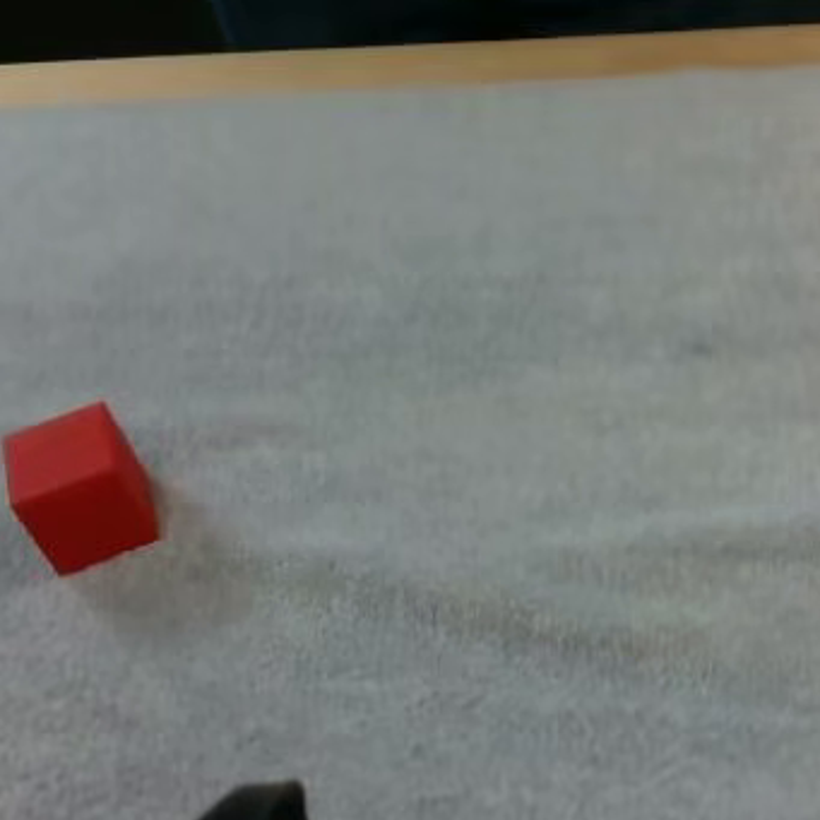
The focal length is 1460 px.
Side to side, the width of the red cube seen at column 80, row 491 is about 2 inches.
